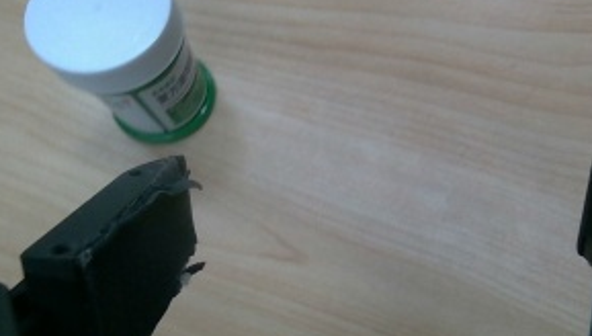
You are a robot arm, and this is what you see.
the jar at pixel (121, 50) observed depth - 12 cm.
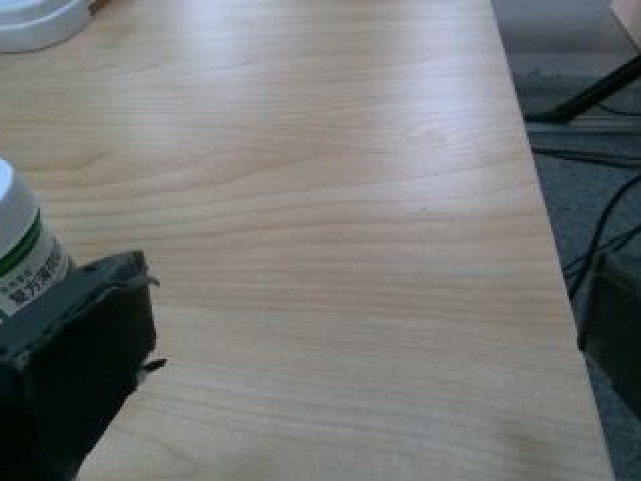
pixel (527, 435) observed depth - 11 cm.
